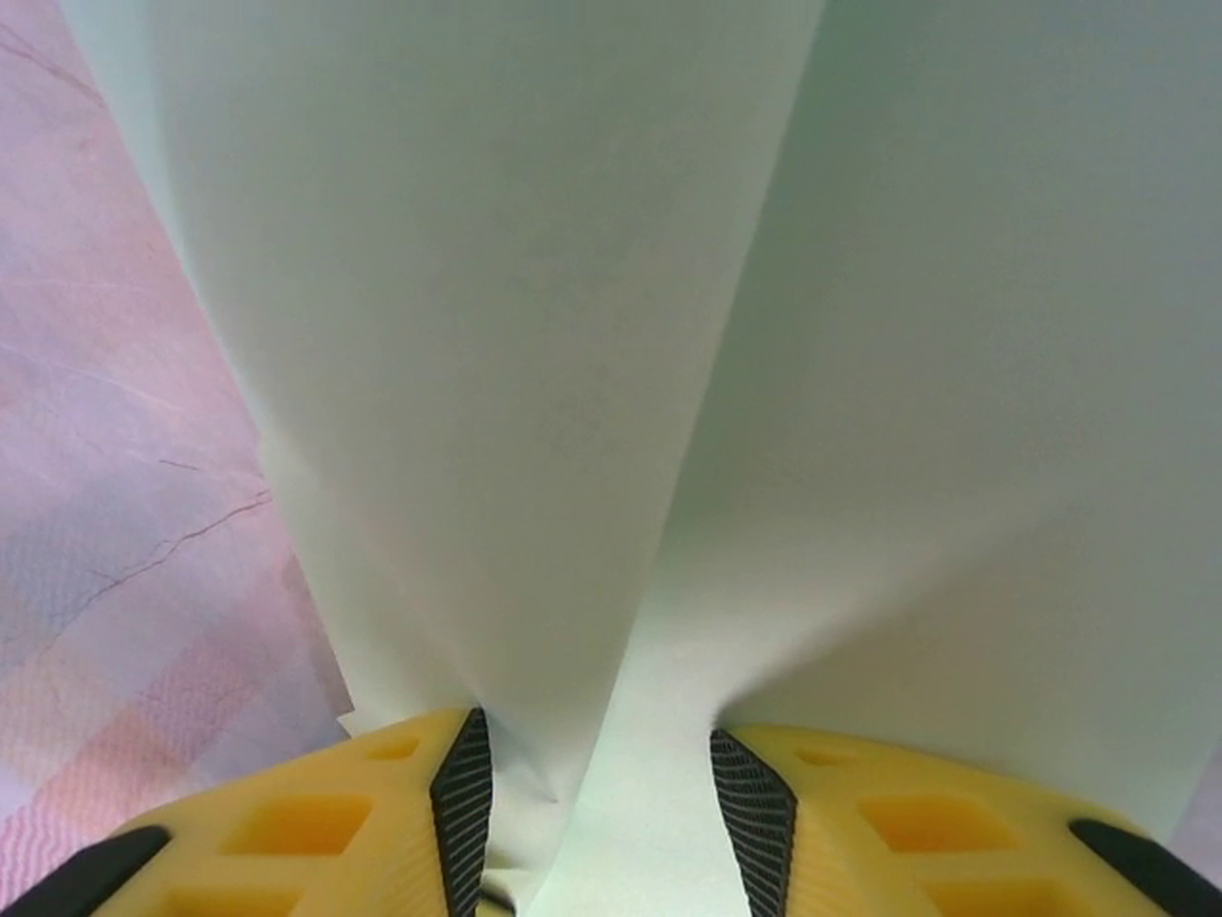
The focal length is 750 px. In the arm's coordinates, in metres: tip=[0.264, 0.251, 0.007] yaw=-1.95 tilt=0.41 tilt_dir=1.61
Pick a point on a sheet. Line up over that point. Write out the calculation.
Sheet: pixel (573, 287)
Where the gripper would land: (620, 729)
Gap right in the picture ≈ -0.003 m
Gap up in the picture ≈ 0.059 m
Picture right, in the arm's axes = (cos(yaw), sin(yaw)) = (cos(-1.95), sin(-1.95)) = (-0.370, -0.929)
Picture up, in the arm's axes = (-sin(yaw), cos(yaw)) = (0.929, -0.370)
Move = gap right * picture right + gap up * picture up = -0.003 * (-0.370, -0.929) + 0.059 * (0.929, -0.370) = (0.056, -0.019) m
Target = tip + move = (0.264, 0.251) + (0.056, -0.019) = (0.320, 0.232) m
Distance to move = sqrt(0.056^2 + (-0.019)^2) = 0.059 m
Lined up before moving (within 0.02 m)? 0.059 >= 0.02, so no
